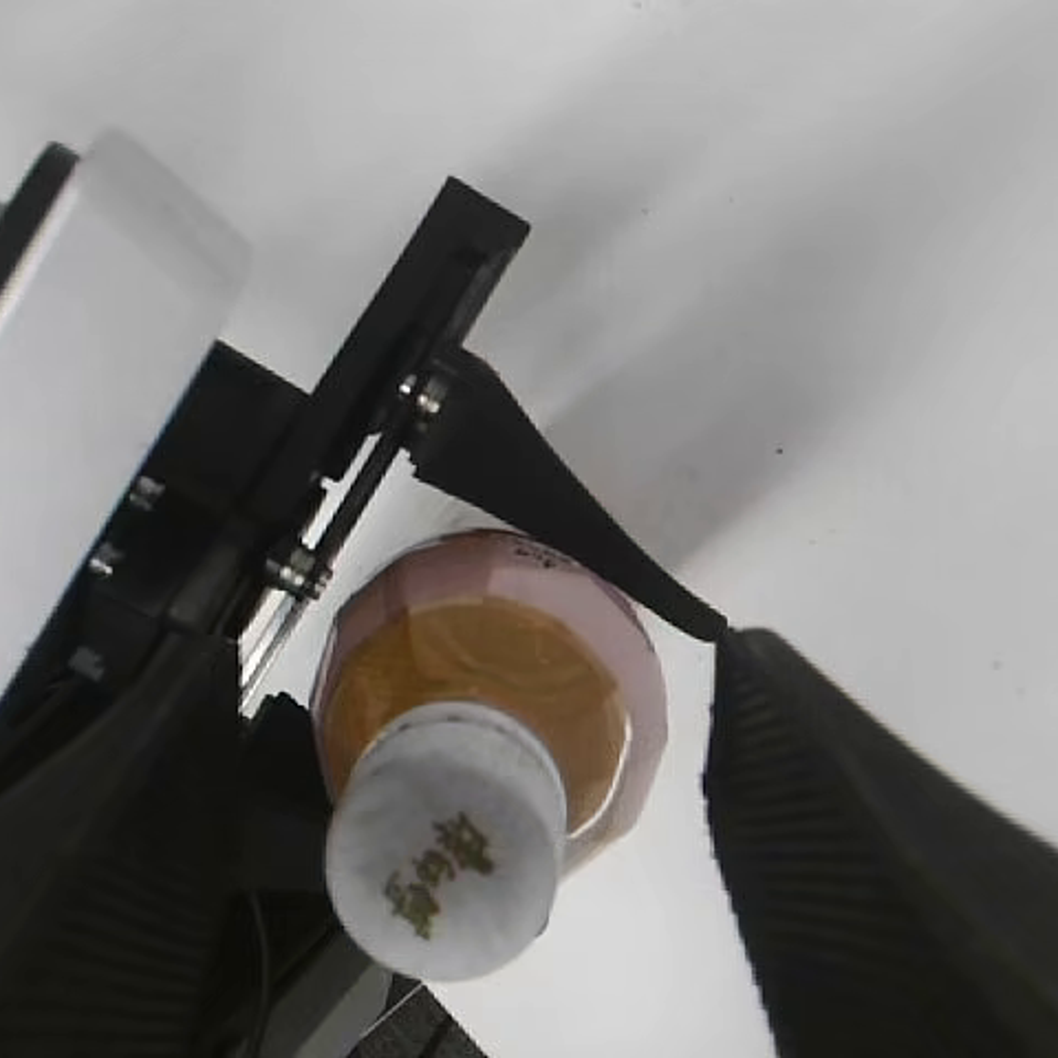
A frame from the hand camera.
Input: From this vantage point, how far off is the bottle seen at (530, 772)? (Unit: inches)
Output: 5.4 in or so.
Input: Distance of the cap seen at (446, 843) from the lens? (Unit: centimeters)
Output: Looks like 13.3 cm.
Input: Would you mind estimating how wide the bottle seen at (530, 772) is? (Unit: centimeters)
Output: About 5.8 cm, judging by the image.
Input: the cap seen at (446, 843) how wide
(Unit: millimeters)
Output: I'd put it at 28 mm.
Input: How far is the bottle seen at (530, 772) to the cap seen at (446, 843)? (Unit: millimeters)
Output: Roughly 14 mm in a straight line.
